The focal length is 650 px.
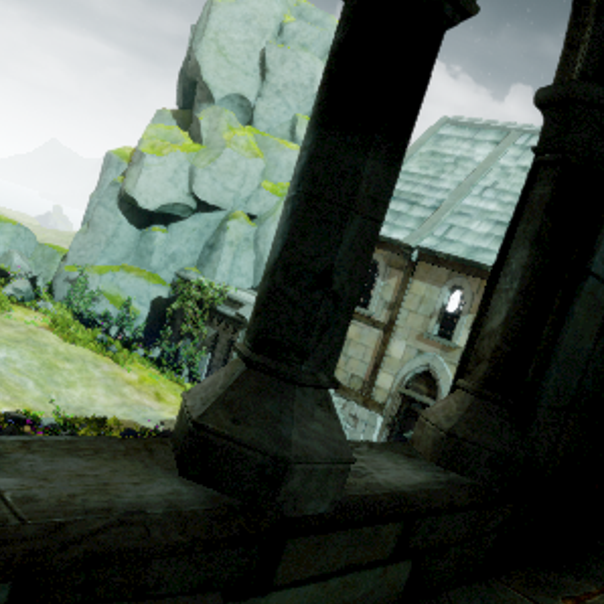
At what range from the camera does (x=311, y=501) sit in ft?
4.14

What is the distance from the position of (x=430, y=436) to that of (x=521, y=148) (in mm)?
25164

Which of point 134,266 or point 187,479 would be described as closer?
point 187,479

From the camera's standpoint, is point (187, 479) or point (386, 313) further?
point (386, 313)

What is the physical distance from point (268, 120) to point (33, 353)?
17.7 meters

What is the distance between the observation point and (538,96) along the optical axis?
2.02 meters

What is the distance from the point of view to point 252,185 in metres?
31.4

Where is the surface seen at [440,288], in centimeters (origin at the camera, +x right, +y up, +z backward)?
(490, 38, -2247)

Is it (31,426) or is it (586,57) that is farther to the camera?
(31,426)

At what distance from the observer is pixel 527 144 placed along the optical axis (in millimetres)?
25057

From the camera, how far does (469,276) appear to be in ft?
71.4

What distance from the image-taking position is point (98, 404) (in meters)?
20.2

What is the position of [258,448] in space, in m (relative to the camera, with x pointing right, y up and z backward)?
(-0.08, -0.28, -1.20)

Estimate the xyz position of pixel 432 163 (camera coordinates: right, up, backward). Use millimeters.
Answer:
(5369, 5432, -26675)

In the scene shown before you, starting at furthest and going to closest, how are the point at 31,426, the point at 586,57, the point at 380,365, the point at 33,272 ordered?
the point at 33,272
the point at 380,365
the point at 31,426
the point at 586,57

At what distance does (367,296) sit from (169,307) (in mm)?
9590

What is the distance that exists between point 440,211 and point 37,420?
15.1 metres

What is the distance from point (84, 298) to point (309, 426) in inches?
1172

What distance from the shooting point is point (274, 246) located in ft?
4.47

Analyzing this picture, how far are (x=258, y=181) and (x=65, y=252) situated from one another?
10276mm

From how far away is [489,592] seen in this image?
1.99 metres

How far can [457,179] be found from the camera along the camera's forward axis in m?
25.3

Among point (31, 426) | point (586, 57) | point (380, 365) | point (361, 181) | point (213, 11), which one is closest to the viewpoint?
point (361, 181)
